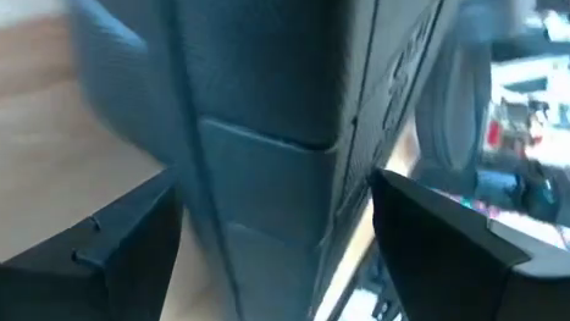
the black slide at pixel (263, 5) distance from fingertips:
66 mm
